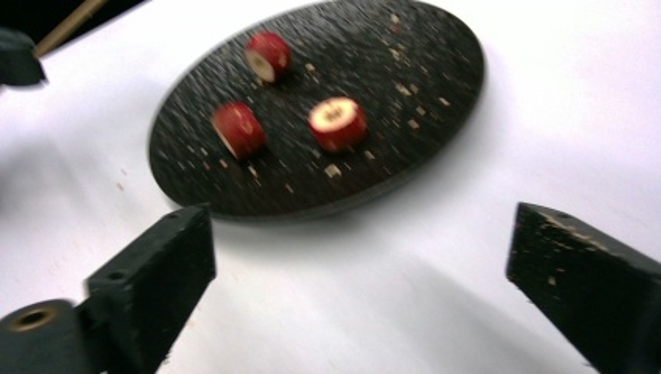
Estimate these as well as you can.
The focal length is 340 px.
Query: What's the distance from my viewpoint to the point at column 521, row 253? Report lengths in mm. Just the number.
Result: 84
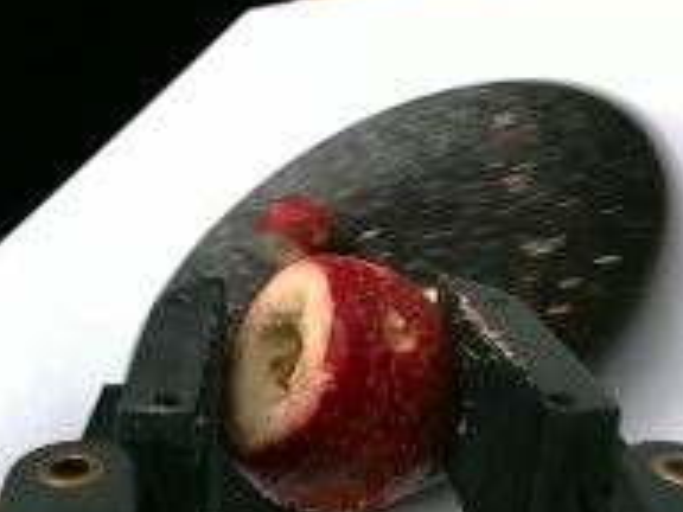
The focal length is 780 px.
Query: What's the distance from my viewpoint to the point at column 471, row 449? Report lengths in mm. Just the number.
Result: 86
